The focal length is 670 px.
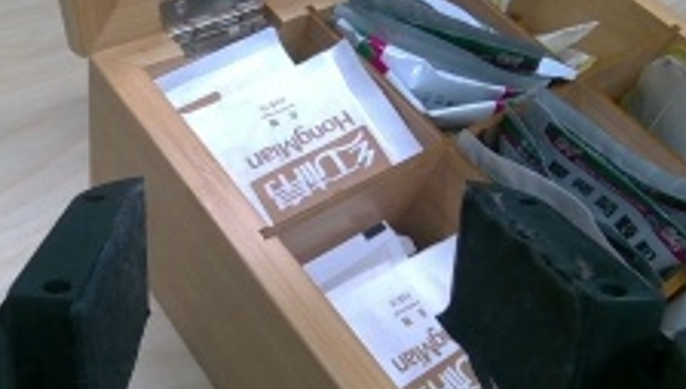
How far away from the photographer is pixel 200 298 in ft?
0.640

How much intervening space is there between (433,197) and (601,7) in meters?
0.144

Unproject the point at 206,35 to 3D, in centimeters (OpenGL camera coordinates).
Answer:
(-4.5, 5.2, -21.4)

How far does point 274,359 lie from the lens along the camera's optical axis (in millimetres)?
172

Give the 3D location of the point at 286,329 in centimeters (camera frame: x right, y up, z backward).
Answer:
(-1.4, -3.3, -16.0)

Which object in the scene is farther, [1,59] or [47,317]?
[1,59]

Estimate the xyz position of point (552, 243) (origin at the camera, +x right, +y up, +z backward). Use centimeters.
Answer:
(2.6, -0.6, -8.9)

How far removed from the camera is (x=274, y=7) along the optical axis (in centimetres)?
22.8

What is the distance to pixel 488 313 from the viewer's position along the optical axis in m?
0.097

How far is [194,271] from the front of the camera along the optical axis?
19.1 cm

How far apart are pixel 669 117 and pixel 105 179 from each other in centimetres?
21.8

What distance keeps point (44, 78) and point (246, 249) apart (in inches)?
6.66

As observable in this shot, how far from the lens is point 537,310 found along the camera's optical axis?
86 millimetres

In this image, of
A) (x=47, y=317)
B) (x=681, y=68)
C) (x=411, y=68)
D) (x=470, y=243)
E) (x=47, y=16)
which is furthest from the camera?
(x=47, y=16)

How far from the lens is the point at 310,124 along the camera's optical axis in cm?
20.9

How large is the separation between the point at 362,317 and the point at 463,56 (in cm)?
10.0

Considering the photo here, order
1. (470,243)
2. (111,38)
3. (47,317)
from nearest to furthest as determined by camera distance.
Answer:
(47,317)
(470,243)
(111,38)

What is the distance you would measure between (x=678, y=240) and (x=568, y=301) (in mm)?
146

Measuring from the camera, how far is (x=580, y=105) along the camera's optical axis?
24.8 centimetres

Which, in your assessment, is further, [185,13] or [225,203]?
[185,13]

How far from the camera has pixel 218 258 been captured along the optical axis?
0.575 feet

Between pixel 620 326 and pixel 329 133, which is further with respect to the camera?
pixel 329 133

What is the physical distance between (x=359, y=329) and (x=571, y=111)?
0.315 feet
